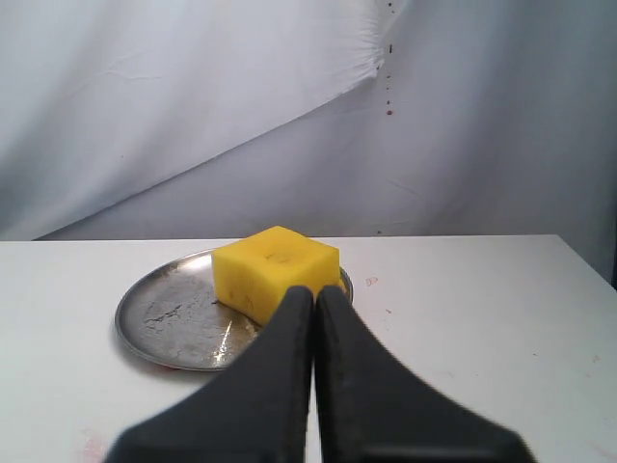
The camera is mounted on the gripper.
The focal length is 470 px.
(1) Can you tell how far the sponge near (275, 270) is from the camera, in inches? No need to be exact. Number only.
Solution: 19
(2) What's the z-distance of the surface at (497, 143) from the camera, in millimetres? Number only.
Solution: 924
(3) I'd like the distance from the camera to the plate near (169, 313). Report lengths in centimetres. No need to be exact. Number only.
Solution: 54
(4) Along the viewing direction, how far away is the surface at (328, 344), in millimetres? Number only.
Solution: 91
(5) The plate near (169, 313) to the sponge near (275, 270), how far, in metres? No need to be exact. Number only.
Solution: 0.14
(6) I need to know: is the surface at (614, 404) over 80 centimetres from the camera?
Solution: no
